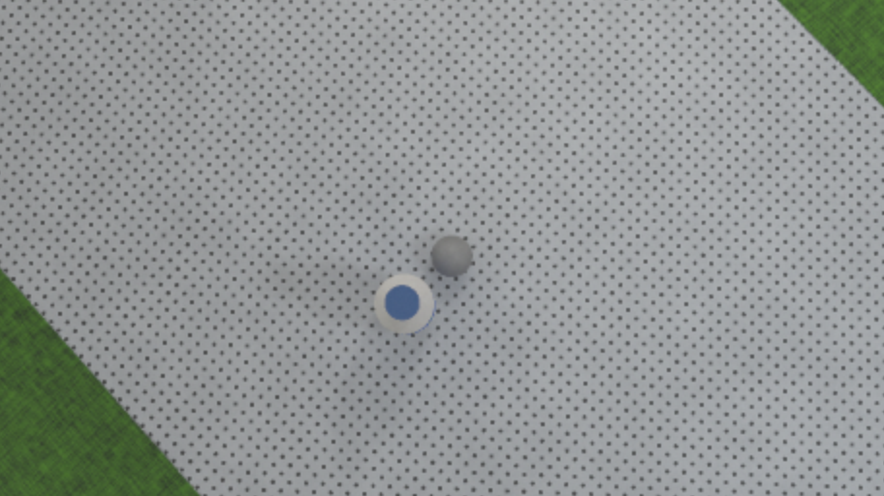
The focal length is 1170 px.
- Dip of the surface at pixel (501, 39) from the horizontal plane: 0°
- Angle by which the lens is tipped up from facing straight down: 4°
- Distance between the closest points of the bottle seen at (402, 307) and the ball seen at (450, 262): 16 mm
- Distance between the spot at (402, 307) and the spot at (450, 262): 110 mm
